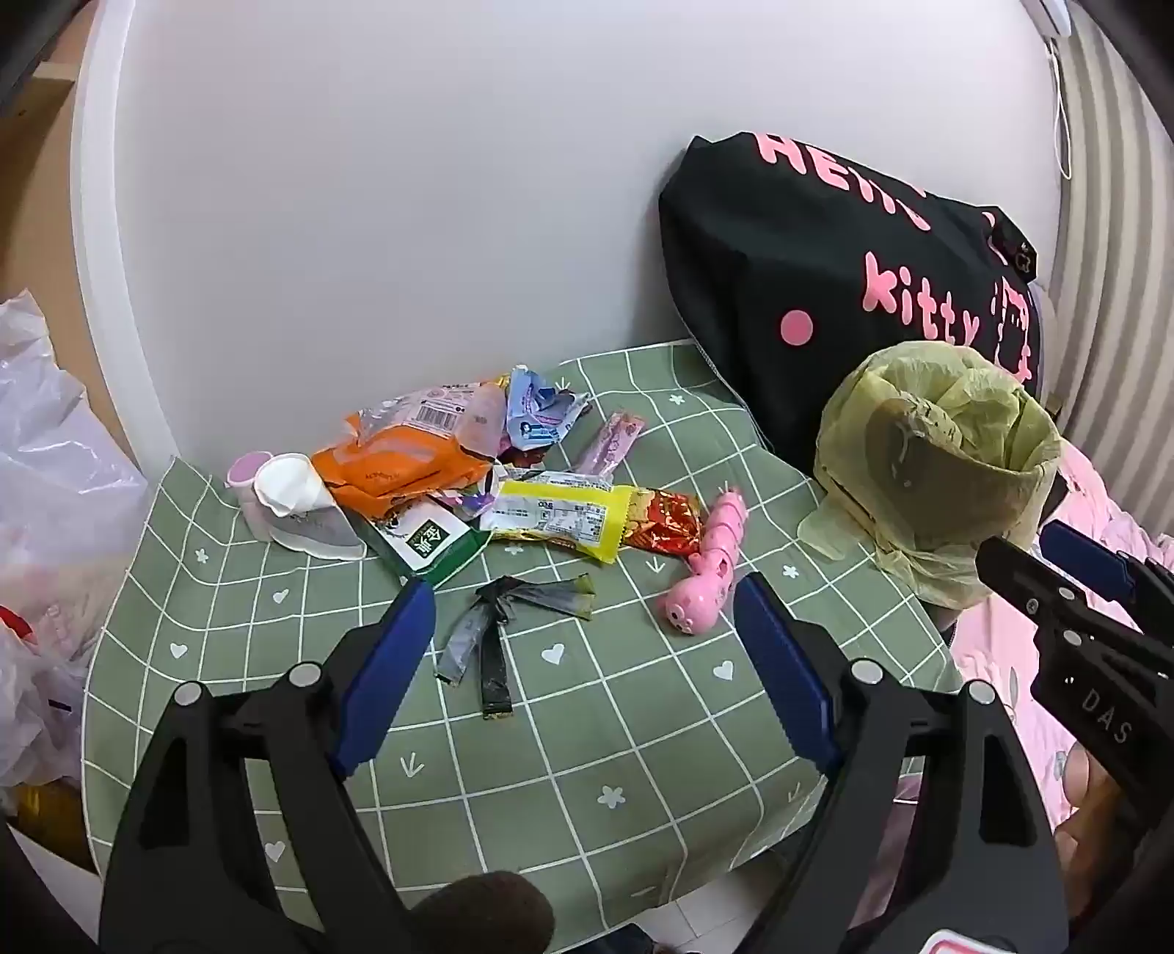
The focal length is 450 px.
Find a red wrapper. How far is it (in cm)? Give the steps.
Pixel: (662, 518)
Endpoints: (659, 553), (670, 491)
Size in pixels = √((670 − 659)² + (553 − 491)²) = 63 px
Real size ≈ 5.0 cm
Depth = focal length × real size / size in pixels = 450 × 5.0 / 63 = 35.7 cm
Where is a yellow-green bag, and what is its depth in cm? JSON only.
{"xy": [935, 452], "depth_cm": 25.0}
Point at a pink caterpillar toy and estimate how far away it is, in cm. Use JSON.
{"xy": [695, 601], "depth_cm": 26.0}
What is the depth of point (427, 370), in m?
0.397
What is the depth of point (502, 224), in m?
0.349
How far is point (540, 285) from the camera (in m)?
0.393
